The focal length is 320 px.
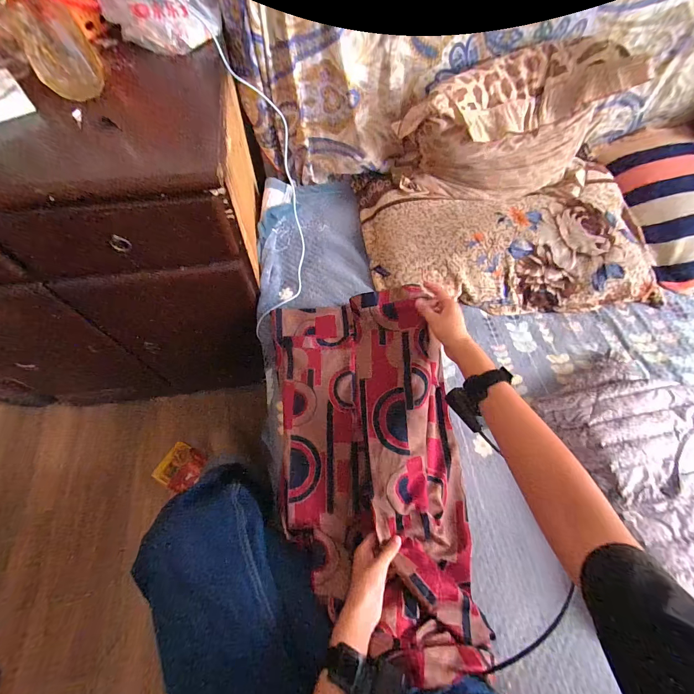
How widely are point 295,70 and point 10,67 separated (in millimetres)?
450

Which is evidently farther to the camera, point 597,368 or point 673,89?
point 673,89

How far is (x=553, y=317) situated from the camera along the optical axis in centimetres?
74.9

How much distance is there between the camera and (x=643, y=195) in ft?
2.629

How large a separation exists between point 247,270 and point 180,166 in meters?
0.278

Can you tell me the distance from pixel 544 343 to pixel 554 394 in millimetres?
135

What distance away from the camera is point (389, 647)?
405 millimetres

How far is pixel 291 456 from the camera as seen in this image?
58.6cm

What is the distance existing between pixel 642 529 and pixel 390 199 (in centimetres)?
77.8

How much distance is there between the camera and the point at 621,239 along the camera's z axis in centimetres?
74.6

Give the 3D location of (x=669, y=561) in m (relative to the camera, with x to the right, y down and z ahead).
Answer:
(0.479, 0.318, 0.481)

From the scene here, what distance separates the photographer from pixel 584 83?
2.024 feet

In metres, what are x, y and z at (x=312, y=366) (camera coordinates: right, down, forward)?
(-0.067, 0.038, 0.629)

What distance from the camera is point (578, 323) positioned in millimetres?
743

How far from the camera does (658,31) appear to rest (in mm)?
675

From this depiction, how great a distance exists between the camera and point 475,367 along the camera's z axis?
17.96 inches

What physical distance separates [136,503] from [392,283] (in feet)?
3.361

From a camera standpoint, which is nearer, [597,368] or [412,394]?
[412,394]

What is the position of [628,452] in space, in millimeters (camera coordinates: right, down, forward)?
(475, 178, 546)

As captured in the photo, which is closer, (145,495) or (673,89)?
(673,89)

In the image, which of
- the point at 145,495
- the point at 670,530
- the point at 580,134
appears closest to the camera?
the point at 670,530

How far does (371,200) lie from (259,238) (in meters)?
0.294

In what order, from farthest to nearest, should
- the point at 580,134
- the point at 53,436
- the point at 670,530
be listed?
the point at 53,436 → the point at 580,134 → the point at 670,530
